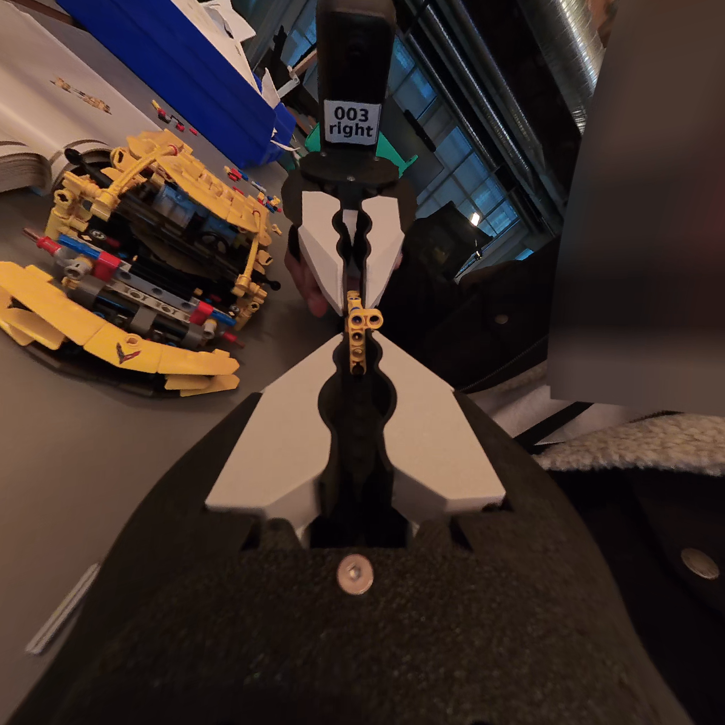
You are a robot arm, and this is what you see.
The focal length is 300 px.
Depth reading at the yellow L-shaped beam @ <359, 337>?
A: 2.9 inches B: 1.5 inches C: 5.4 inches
C
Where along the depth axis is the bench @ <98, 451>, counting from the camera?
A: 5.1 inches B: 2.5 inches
A
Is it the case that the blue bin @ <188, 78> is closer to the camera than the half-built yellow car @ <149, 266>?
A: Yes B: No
B
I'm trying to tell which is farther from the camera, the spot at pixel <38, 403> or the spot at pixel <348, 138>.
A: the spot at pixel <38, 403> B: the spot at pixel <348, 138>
B
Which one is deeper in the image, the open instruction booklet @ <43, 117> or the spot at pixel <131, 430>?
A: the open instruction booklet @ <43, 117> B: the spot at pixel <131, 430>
A
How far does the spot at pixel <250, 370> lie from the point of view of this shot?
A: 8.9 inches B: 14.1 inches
A
